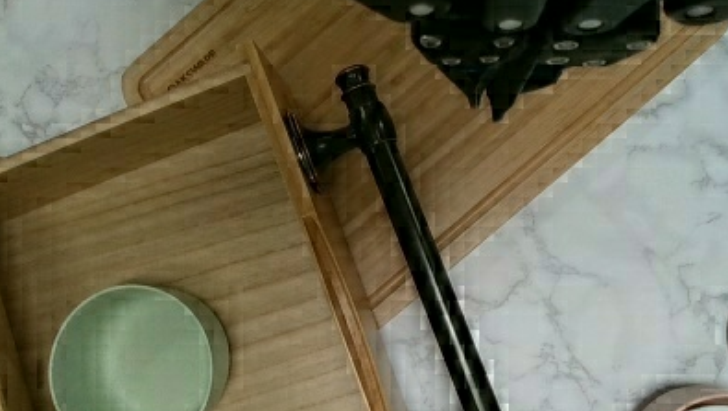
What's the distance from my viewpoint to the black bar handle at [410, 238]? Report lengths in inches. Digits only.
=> 14.1
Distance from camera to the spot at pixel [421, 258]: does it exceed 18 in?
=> no
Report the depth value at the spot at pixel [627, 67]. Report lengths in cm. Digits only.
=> 43.4
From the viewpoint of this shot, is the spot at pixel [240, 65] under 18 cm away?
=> no
